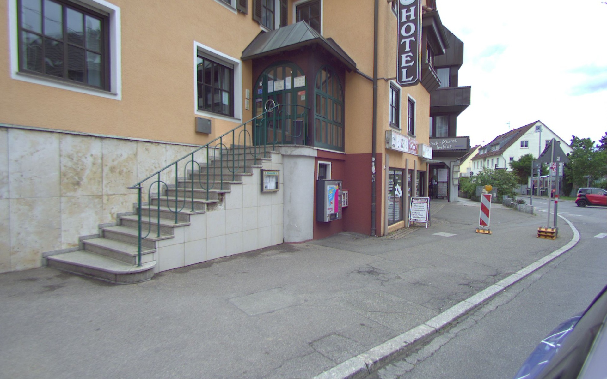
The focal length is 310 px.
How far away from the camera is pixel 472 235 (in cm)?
924

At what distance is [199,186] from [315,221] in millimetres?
3042

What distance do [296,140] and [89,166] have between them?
409 centimetres

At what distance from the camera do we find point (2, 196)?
14.7ft

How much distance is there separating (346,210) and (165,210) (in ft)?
17.9

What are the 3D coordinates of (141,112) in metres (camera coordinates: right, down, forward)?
(-3.07, -1.37, 6.10)

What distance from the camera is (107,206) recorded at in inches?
222

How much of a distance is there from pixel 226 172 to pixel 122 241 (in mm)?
2199

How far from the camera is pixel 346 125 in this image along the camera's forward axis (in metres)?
9.26

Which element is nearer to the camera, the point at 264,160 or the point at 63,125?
the point at 63,125

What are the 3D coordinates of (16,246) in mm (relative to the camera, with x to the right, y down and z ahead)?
(-4144, 862, 4598)

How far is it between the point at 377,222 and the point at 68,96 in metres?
7.44

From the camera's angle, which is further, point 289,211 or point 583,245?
point 583,245

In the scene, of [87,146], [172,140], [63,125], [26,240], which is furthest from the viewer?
[172,140]

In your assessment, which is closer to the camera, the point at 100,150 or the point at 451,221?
the point at 100,150

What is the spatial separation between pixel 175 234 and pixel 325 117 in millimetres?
4930

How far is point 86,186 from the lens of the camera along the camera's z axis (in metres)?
5.38

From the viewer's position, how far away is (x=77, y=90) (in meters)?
5.20

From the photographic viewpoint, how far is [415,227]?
10.5 meters

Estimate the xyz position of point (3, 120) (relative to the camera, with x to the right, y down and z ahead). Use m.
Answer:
(-4.20, -0.90, 4.46)

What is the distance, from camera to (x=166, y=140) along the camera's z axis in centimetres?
656

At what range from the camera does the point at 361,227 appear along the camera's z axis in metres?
9.16

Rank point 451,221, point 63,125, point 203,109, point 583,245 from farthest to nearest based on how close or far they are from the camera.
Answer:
1. point 451,221
2. point 583,245
3. point 203,109
4. point 63,125
